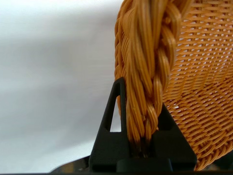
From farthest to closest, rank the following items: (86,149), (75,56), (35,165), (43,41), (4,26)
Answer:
1. (86,149)
2. (35,165)
3. (75,56)
4. (43,41)
5. (4,26)

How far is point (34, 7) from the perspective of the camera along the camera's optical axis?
17.3 cm

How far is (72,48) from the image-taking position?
20.7 cm

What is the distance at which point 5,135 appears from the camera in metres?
0.203

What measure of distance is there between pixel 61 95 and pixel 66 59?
0.167 feet

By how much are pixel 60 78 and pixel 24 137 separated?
0.096 m

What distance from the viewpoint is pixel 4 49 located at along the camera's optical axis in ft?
0.569

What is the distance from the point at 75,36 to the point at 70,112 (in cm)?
10.8

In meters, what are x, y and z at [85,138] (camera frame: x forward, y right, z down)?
(0.263, -0.052, 0.086)

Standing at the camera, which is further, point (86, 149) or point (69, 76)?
point (86, 149)

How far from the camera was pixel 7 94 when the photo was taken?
7.42 inches

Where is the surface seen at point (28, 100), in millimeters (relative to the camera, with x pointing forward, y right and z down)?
(202, -112, 17)

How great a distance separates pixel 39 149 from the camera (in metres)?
0.231

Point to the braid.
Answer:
(148, 73)

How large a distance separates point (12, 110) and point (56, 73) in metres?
0.069

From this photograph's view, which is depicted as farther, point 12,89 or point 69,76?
point 69,76

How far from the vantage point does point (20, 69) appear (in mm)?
187

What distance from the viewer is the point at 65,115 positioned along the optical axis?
23.3 cm
